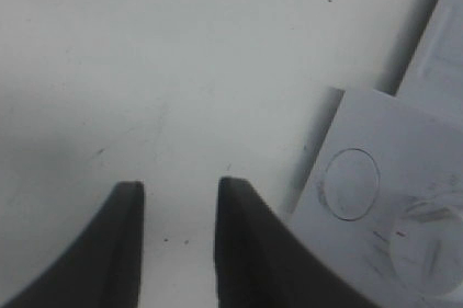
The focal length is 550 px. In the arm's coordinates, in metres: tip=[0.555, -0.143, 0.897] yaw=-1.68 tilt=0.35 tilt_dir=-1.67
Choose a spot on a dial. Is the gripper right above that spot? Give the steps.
Dial: pixel (444, 248)
Spot straight below the gripper: (64, 39)
Error right in the image ≈ 0.117 m
Error up in the image ≈ -0.059 m
Image right, in the arm's axes = (cos(yaw), sin(yaw)) = (cos(-1.68), sin(-1.68)) = (-0.109, -0.994)
Image up, in the arm's axes = (-sin(yaw), cos(yaw)) = (0.994, -0.109)
Move = error right × image right + error up × image up = 0.117 × (-0.109, -0.994) + (-0.059) × (0.994, -0.109) = (-0.071, -0.110) m
Goal = tip + move = (0.555, -0.143) + (-0.071, -0.110) = (0.484, -0.253) m
Distance to move = √((-0.071)² + (-0.110)²) = 0.131 m
Lined up (within 0.02 m)? 0.131 ≥ 0.02, so no
